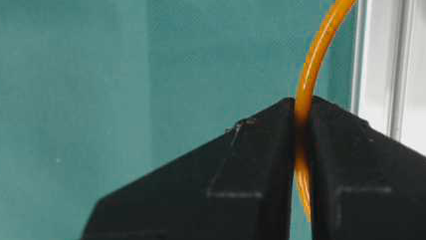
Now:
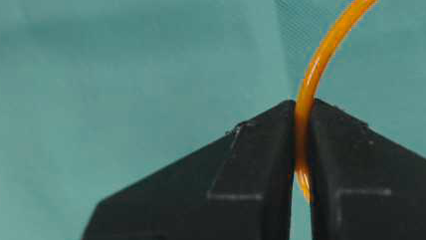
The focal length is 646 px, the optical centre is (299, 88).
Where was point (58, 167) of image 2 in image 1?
out of view
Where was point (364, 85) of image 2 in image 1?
[226, 89]
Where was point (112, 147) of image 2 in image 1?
out of view
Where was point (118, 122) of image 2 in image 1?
out of view
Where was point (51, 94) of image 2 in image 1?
out of view
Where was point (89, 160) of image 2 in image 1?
out of view
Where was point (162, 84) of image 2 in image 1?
[19, 56]
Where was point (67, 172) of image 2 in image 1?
out of view
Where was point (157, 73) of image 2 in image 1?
[15, 44]
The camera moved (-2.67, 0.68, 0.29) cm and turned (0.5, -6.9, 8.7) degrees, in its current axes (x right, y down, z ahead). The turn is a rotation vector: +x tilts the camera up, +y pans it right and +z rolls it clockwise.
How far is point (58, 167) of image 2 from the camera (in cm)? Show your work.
In image 1: out of view, so can't triangulate
Depth by eye ≈ 31.4 cm
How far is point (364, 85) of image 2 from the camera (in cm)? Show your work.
In image 1: (226, 89)
Lens distortion: small
With the camera's turn undone = (226, 89) rotated by (-0.5, 6.9, -8.7) degrees = (305, 100)
Disparity in x = 305 - 364 = -59 px
Pixels from centre = 305 - 299 = 6 px
Depth = (focal length · move right - pixels from centre · move ahead) / disparity = (646 · (-2.67) - 6 · 0.29) / (-59) = (-1724.82 - 1.74) / (-59) = -1726.56 / (-59) = 29.3 cm
